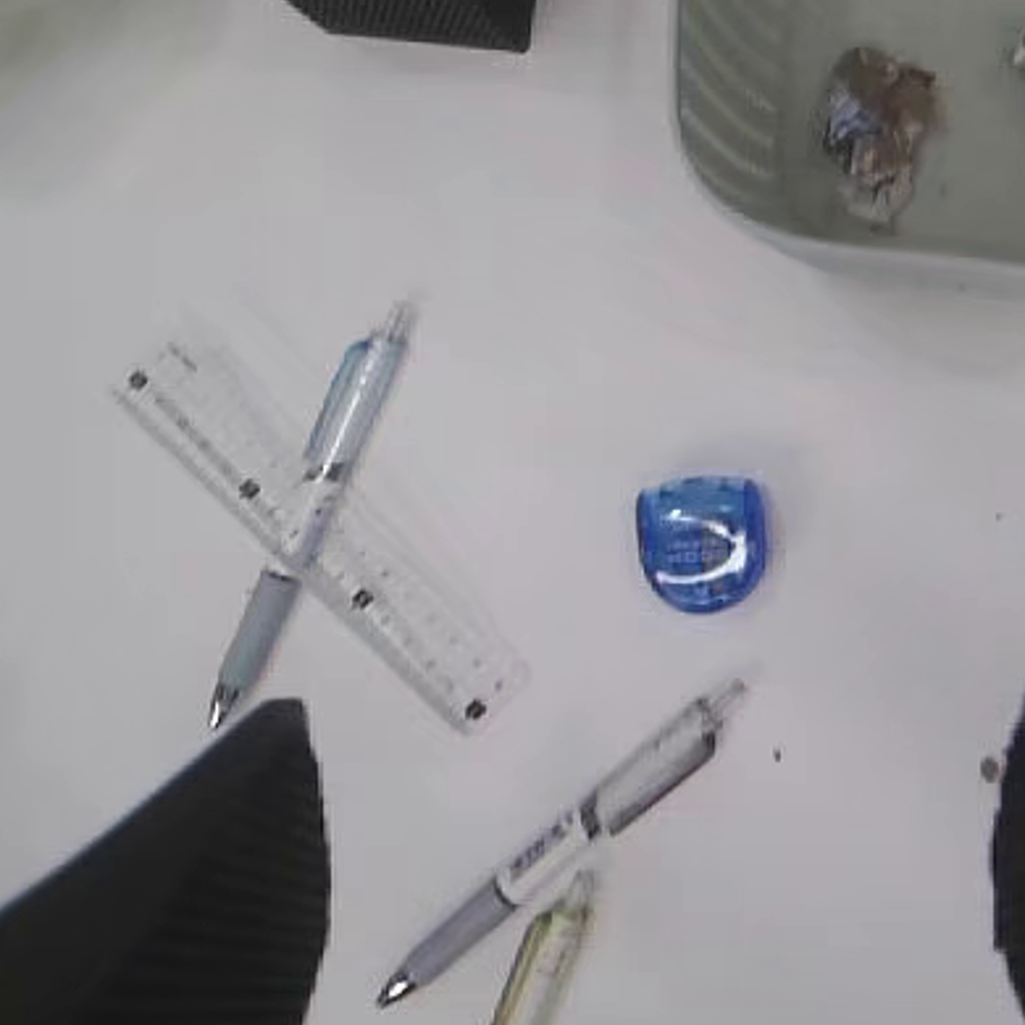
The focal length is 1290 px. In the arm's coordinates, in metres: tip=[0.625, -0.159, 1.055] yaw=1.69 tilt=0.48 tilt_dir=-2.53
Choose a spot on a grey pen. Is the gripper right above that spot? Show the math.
Grey pen: pixel (687, 745)
Going straight down, the gripper lands at: (850, 538)
Gap right in the image ≈ -0.047 m
Gap up in the image ≈ -0.061 m
Image right, in the arm's axes = (cos(yaw), sin(yaw)) = (cos(1.69), sin(1.69)) = (-0.119, 0.993)
Image up, in the arm's axes = (-sin(yaw), cos(yaw)) = (-0.993, -0.119)
Move = gap right × image right + gap up × image up = -0.047 × (-0.119, 0.993) + (-0.061) × (-0.993, -0.119) = (0.066, -0.039) m
Goal = tip + move = (0.625, -0.159) + (0.066, -0.039) = (0.691, -0.198) m
Length of the move = √(0.066² + (-0.039)²) = 0.077 m
Lined up (within 0.02 m)? 0.077 ≥ 0.02, so no
